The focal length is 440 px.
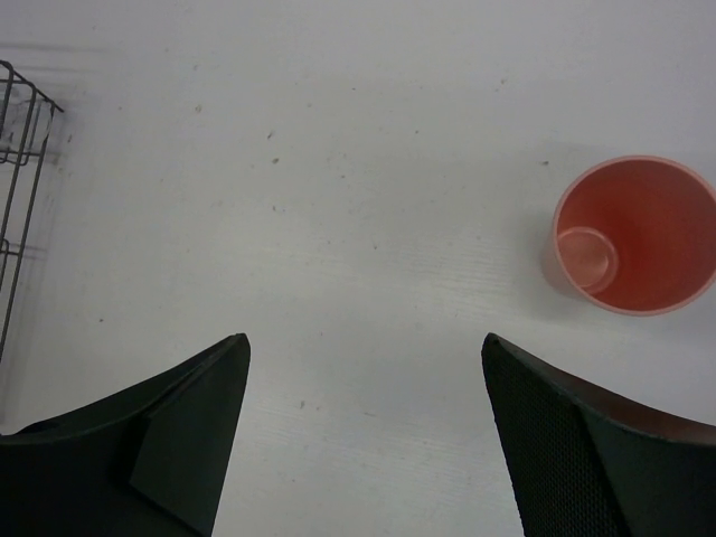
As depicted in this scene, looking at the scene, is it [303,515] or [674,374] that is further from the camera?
[303,515]

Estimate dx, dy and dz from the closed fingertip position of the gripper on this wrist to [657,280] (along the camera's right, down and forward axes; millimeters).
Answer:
(189, -15, 131)

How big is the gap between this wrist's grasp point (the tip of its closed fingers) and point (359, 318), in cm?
24.5

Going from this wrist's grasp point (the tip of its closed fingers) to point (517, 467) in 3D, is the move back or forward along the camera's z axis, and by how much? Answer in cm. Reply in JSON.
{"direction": "back", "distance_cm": 3.9}

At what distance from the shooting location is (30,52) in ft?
1.670

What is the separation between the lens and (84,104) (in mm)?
484

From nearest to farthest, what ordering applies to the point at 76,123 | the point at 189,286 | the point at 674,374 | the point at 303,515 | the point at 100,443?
the point at 100,443, the point at 674,374, the point at 303,515, the point at 189,286, the point at 76,123

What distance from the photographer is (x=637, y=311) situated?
0.760 ft

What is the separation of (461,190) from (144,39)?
0.383m

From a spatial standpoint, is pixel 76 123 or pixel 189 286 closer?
pixel 189 286

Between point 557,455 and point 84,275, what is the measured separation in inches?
20.01

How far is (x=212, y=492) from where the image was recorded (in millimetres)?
111

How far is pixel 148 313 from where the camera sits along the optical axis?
17.40 inches

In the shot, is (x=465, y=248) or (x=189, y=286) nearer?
(x=465, y=248)

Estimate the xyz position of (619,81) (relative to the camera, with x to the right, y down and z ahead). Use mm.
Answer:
(210, -162, 362)

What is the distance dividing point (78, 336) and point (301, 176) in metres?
0.292

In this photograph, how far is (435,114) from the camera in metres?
0.394

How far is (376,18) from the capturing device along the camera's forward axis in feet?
1.360

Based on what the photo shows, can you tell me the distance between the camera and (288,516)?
39.3cm

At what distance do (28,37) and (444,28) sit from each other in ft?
1.590

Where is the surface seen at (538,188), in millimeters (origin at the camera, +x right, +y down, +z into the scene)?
(144, -73, 369)

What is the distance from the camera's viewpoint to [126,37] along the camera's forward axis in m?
0.479

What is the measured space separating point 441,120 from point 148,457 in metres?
0.372

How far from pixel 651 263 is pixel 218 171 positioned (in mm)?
382

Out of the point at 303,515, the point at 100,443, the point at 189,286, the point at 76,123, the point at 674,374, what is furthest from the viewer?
the point at 76,123

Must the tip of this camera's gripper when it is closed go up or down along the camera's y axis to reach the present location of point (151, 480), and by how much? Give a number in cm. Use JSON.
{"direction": "down", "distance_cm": 2.0}

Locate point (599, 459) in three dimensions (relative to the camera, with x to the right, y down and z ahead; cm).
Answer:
(3.8, 3.0, 7.1)
